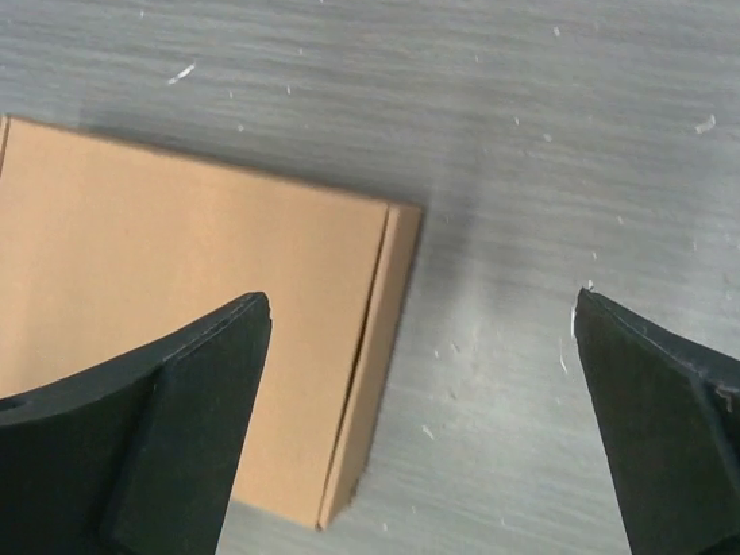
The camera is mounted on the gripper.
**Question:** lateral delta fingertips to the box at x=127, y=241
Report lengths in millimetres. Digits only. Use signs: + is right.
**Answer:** -171

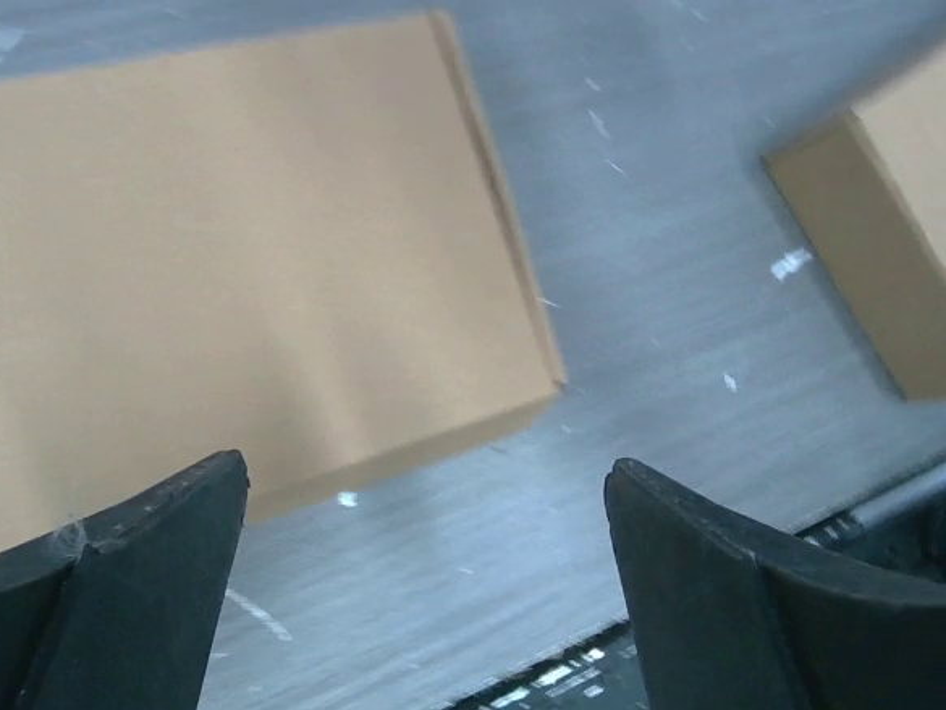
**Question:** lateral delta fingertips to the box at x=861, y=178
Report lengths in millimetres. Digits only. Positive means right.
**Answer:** 242

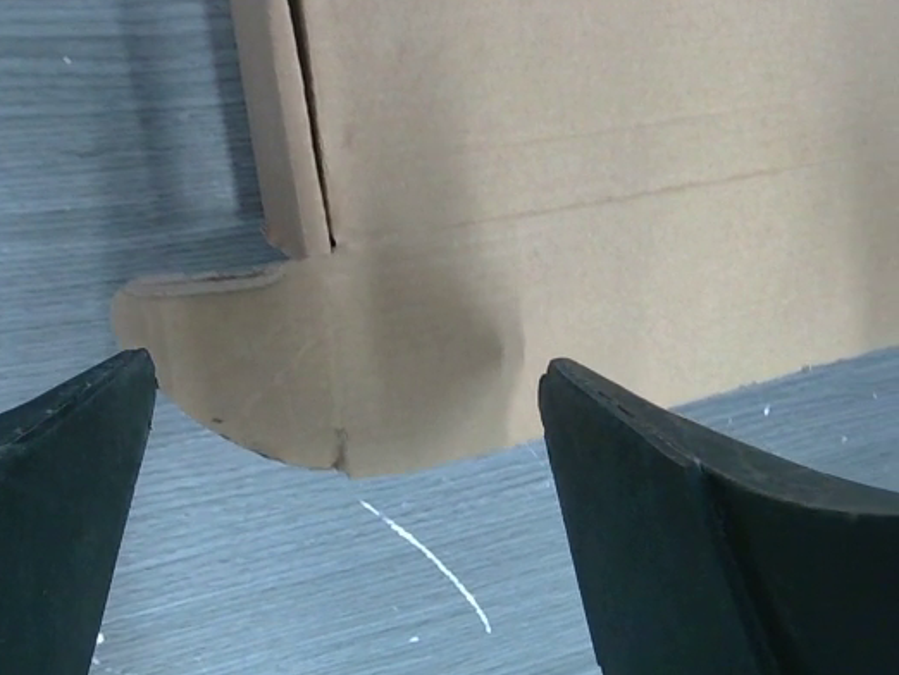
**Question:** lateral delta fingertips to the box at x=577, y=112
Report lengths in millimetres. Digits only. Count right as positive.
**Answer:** 54

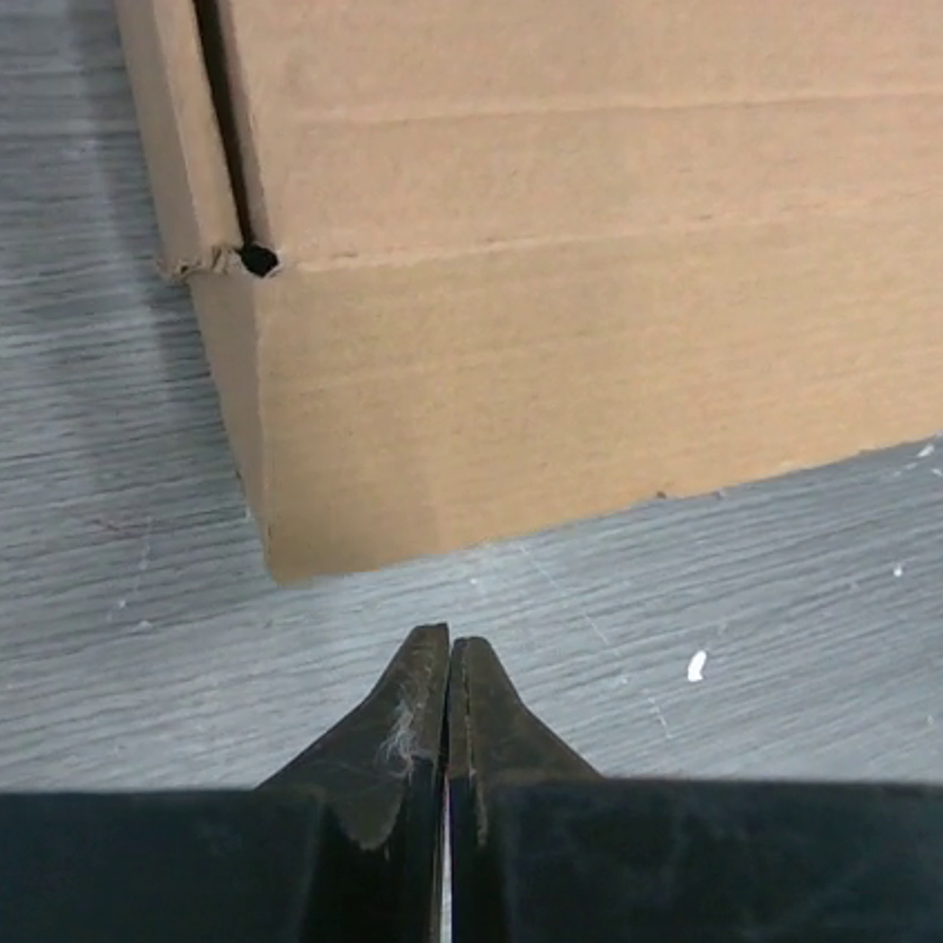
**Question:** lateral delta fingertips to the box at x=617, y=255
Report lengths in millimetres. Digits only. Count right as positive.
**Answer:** 29

